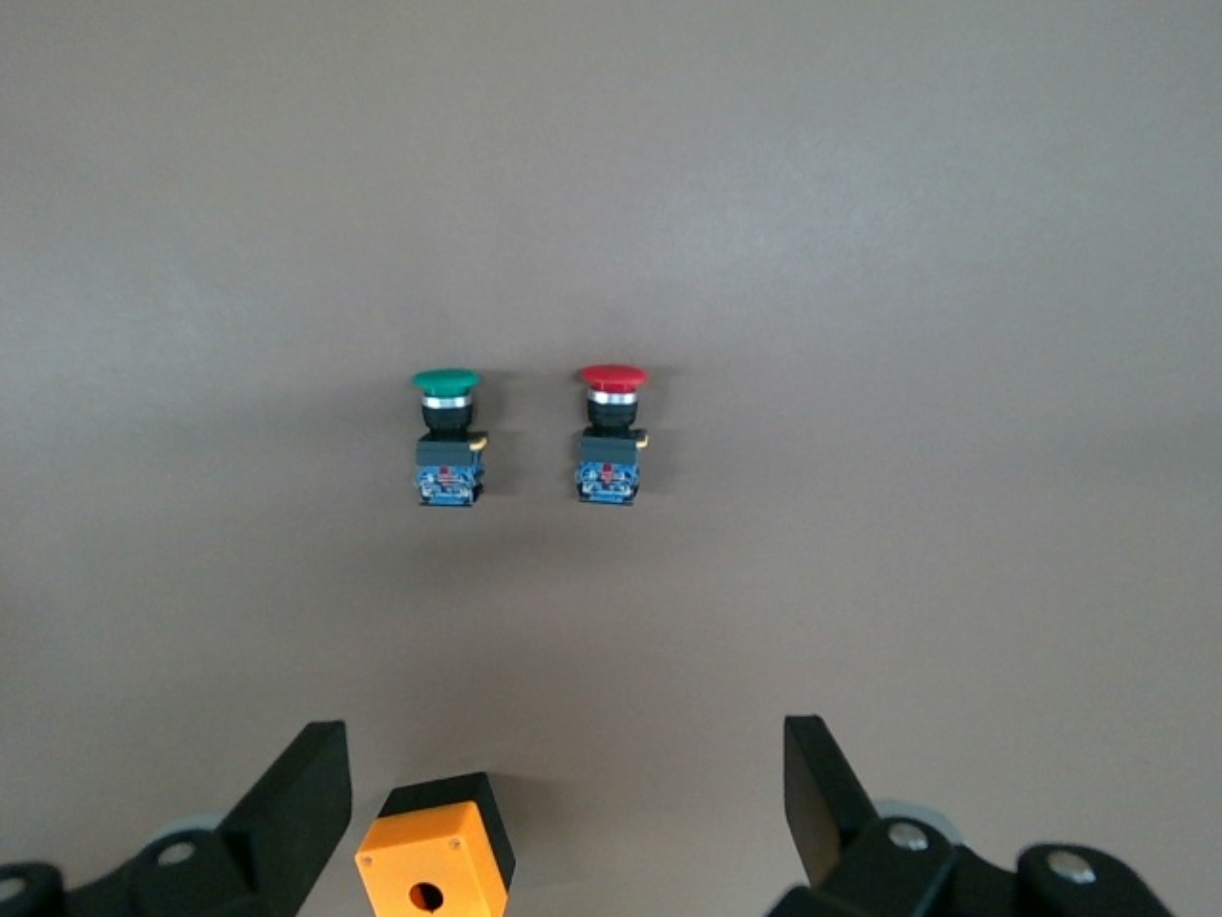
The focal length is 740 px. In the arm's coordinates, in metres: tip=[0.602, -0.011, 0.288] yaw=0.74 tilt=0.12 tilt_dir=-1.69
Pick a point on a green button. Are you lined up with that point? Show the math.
Green button: at (445, 438)
Going straight down, the gripper lands at: (634, 474)
Offset right in the picture ≈ -0.113 m
Offset up in the picture ≈ 0.020 m
Picture right, in the arm's axes = (cos(yaw), sin(yaw)) = (cos(0.74), sin(0.74)) = (0.738, 0.674)
Picture up, in the arm's axes = (-sin(yaw), cos(yaw)) = (-0.674, 0.738)
Move = offset right × picture right + offset up × picture up = -0.113 × (0.738, 0.674) + 0.020 × (-0.674, 0.738) = (-0.097, -0.061) m
Target = tip + move = (0.602, -0.011) + (-0.097, -0.061) = (0.505, -0.072) m
Distance to move = √((-0.097)² + (-0.061)²) = 0.115 m
Lined up (within 0.02 m)? 0.115 ≥ 0.02, so no
